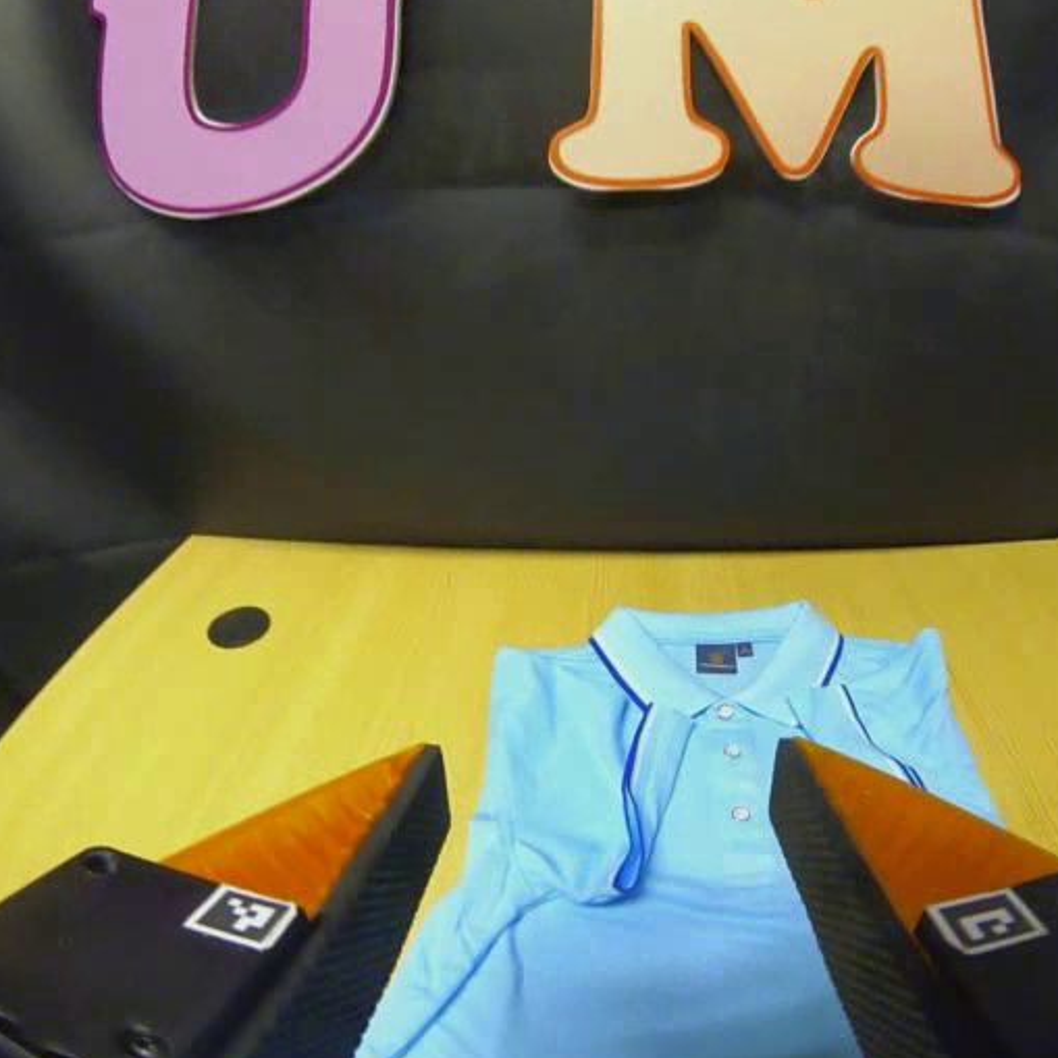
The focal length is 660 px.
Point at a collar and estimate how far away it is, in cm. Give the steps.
Pixel: (637, 630)
Opposite edges: (608, 665), (841, 654)
Size in the image = √((841 − 608)² + (665 − 654)²) = 233 px
Actual size ≈ 15.1 cm
Distance = focal length × actual size ÷ size in the image = 660 × 15.1 ÷ 233 = 42.8 cm
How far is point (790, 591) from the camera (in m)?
0.49
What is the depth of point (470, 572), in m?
0.52
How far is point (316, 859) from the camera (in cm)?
8.4
